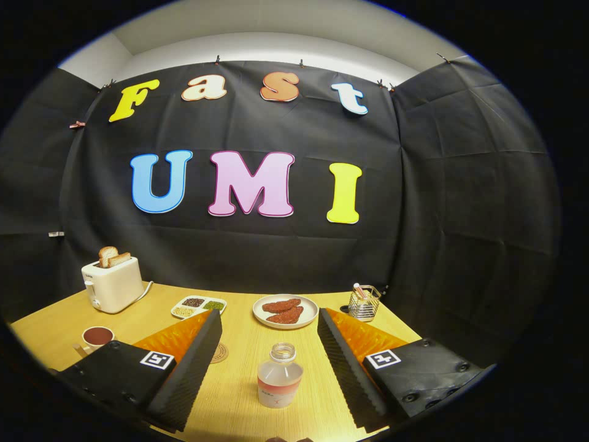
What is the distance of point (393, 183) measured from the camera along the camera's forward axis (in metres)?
0.913

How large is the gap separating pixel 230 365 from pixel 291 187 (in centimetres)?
73.2

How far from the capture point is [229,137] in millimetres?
768

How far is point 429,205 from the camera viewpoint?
0.801 meters

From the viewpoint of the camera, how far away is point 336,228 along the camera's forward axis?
0.856m

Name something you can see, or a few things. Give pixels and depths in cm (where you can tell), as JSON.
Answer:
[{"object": "white toaster", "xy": [111, 285], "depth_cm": 36.4}, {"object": "small wire basket", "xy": [364, 303]}, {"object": "wooden table", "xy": [244, 344], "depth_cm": 37.4}, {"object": "round brown coaster", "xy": [219, 353]}, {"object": "small clear bottle", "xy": [279, 380]}, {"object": "white cup", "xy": [96, 338]}]

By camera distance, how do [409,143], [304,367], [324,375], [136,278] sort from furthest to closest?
[409,143]
[136,278]
[304,367]
[324,375]

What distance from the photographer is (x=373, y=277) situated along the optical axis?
901 mm

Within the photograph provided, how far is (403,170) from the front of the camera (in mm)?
920

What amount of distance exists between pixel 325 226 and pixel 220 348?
65.8 centimetres

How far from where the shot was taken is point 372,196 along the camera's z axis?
0.888m

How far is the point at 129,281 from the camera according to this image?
1.492 feet

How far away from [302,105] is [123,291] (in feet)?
3.738

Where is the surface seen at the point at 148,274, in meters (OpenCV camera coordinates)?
(-0.652, 0.275, 0.703)

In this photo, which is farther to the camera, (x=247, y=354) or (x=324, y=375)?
(x=247, y=354)

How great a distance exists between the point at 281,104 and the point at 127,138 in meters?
0.801

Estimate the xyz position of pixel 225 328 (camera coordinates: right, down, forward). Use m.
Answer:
(-0.172, 0.321, 0.429)

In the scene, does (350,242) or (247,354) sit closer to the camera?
(247,354)
